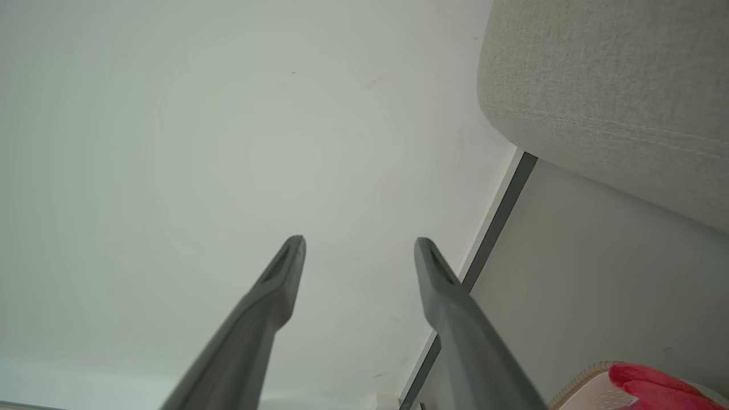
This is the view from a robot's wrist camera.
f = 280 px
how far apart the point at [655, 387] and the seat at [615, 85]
About 11.5 inches, straight-line.

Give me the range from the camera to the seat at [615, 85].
It's about 6.7 inches away.

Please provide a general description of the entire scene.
Two grey gripper fingers extend from the bottom of the view in front of a large, plain, pale wall. A dark strip runs diagonally along the edge of the wall, with a smooth grey surface beyond it. A rounded object covered in beige-grey fabric occupies the upper right, and part of a bright red item is visible at the lower right.

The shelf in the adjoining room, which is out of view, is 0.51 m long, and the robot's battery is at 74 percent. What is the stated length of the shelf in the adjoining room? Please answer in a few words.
0.51 m

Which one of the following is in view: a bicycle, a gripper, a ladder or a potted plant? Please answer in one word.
Gripper

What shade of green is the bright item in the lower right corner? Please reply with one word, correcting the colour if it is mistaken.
Red

